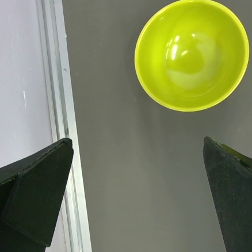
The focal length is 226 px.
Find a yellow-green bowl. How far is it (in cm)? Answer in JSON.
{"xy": [191, 53], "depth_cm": 25.4}
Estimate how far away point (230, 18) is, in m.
0.21
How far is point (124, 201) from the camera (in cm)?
31.8
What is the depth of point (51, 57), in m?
0.37
